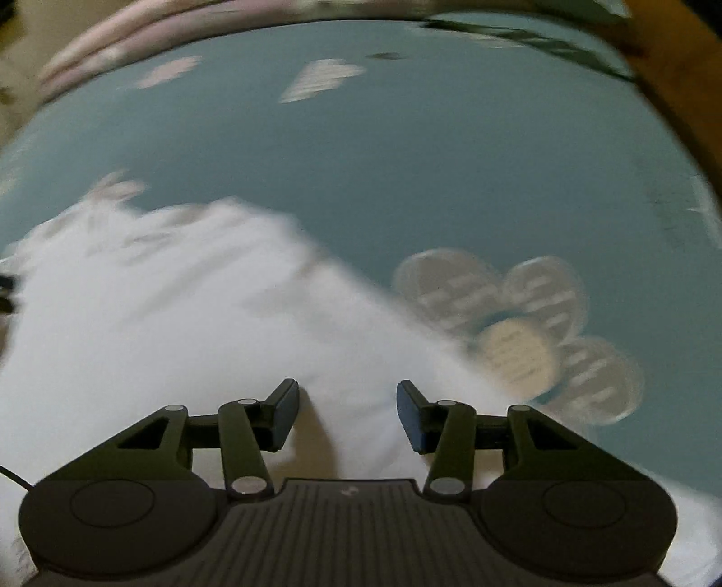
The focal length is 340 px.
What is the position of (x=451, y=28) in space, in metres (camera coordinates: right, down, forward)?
(0.186, -0.538, 0.457)

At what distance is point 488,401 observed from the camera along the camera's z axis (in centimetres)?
15.7

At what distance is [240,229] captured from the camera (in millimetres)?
225

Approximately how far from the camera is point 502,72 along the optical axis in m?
0.348

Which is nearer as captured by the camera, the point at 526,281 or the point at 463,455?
the point at 463,455

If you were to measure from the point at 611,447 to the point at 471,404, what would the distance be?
3.70 inches

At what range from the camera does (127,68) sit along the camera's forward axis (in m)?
0.590

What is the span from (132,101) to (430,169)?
549mm

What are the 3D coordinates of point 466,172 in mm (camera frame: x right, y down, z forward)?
(90, -109, 242)

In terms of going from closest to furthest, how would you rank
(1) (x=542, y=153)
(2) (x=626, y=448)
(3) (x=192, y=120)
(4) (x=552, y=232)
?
(2) (x=626, y=448) < (4) (x=552, y=232) < (1) (x=542, y=153) < (3) (x=192, y=120)

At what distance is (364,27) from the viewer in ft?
1.538

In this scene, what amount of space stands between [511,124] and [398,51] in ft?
0.788

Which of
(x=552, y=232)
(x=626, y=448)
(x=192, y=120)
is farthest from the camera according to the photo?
(x=192, y=120)

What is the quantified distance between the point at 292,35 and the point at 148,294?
0.567 m

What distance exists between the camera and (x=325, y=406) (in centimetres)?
16.4

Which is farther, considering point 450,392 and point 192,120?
point 192,120

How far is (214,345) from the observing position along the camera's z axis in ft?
0.607

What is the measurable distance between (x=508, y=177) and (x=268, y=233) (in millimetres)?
193

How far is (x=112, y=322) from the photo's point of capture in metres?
0.200

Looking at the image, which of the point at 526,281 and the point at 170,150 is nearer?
the point at 526,281

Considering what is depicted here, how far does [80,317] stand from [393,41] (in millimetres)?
560

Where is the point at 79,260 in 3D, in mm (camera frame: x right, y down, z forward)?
(-256, -46, 235)

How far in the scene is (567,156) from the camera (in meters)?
0.252
